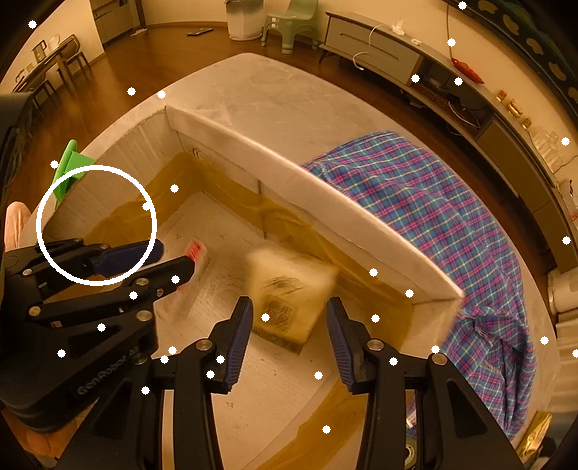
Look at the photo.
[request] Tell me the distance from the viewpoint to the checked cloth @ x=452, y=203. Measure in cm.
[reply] 24.2
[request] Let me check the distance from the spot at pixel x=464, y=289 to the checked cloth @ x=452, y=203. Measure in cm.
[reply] 11.8
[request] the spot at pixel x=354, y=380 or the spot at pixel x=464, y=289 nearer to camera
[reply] spot at pixel x=354, y=380
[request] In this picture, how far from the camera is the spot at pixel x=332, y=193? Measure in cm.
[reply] 9.8
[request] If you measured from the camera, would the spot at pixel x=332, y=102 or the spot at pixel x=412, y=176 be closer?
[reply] spot at pixel x=412, y=176
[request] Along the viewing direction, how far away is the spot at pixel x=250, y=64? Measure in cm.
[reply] 35.9
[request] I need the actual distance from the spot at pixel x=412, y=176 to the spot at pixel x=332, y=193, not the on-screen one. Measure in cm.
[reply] 21.6
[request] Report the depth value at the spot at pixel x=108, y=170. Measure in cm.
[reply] 11.1
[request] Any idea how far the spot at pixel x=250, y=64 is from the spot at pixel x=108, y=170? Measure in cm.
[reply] 42.2
